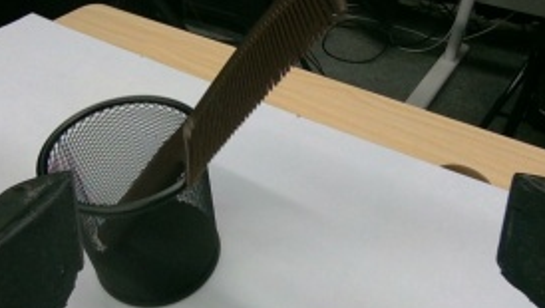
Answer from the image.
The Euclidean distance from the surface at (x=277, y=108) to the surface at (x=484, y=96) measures 135.7 cm.
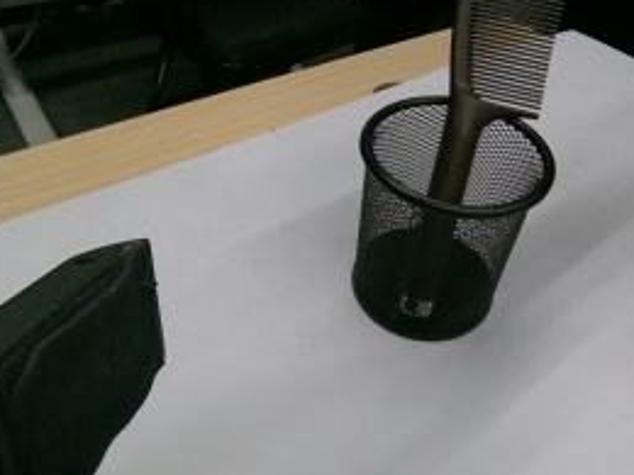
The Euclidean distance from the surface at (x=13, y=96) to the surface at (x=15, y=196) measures 136.3 cm.
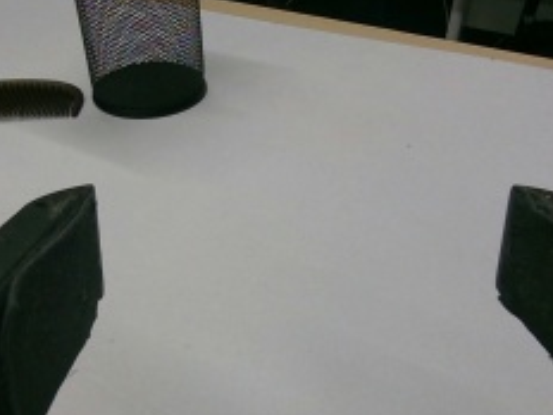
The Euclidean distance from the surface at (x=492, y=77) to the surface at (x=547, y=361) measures 26.2 cm.
